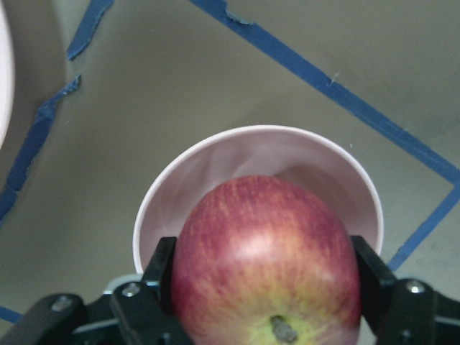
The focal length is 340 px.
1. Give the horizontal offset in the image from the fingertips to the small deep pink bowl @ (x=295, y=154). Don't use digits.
Two centimetres right
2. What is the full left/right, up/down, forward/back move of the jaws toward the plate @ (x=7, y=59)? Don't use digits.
Eleven centimetres left, nine centimetres up, zero centimetres forward
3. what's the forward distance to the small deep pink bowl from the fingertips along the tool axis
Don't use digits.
Five centimetres
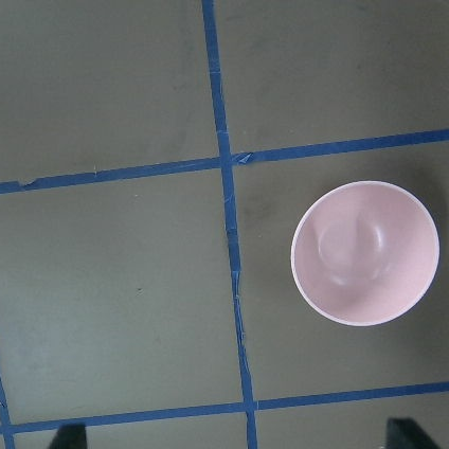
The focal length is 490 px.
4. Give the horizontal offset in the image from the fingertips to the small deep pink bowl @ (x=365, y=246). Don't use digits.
Fourteen centimetres right
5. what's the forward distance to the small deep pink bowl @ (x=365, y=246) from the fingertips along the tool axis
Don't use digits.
Twenty-nine centimetres
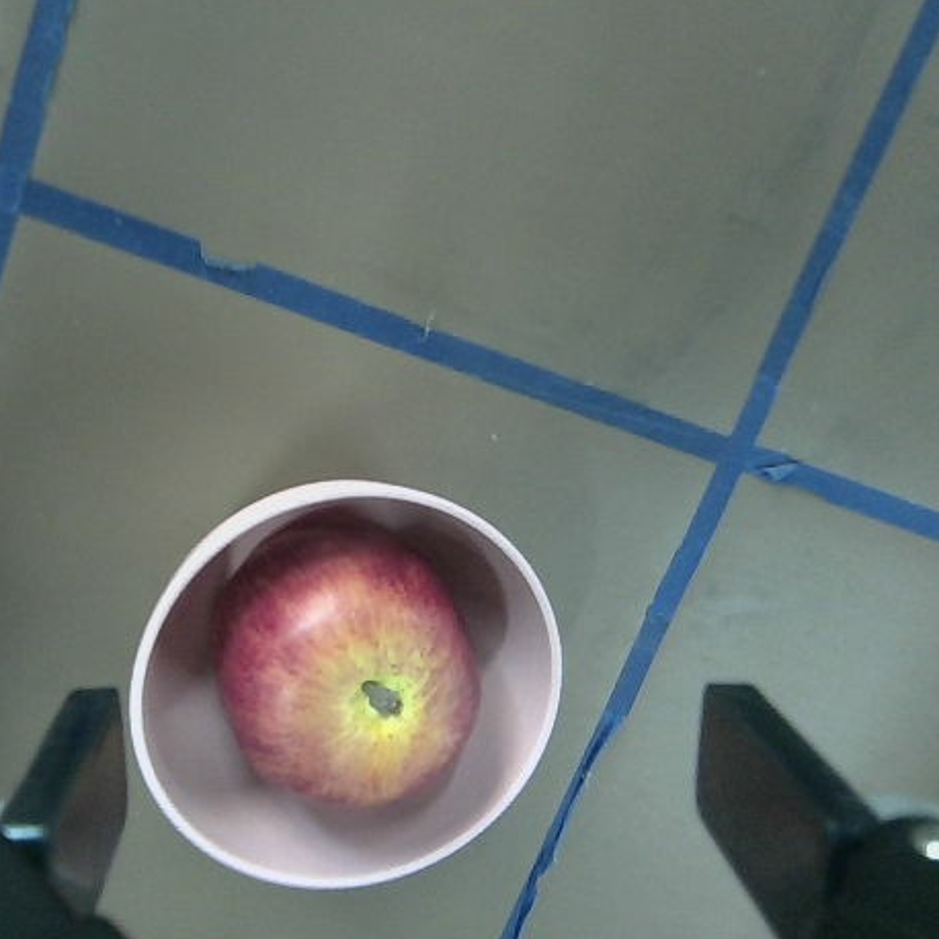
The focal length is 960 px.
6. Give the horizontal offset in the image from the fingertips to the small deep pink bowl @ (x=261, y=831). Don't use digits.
Four centimetres left
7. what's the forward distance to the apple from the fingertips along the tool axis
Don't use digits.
Eight centimetres
